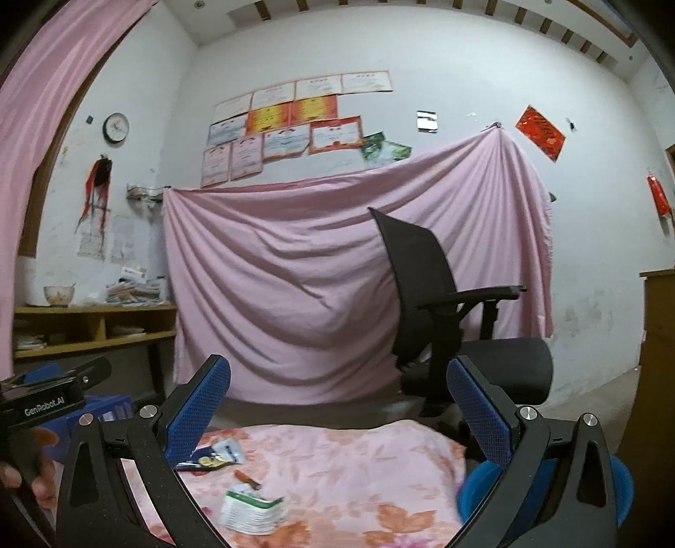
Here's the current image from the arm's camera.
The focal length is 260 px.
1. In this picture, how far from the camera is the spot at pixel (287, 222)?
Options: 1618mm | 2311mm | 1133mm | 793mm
1133mm
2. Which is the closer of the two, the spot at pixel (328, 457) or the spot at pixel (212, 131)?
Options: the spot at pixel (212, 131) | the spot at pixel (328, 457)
the spot at pixel (328, 457)
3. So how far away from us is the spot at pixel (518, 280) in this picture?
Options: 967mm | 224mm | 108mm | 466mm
967mm
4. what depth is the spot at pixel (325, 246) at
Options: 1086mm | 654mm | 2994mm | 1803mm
1086mm
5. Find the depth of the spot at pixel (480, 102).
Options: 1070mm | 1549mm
1070mm
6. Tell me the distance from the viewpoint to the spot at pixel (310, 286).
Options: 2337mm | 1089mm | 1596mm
1089mm
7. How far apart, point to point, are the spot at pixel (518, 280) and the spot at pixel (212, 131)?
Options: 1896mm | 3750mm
1896mm
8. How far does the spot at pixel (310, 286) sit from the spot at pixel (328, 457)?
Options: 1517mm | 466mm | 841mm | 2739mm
841mm
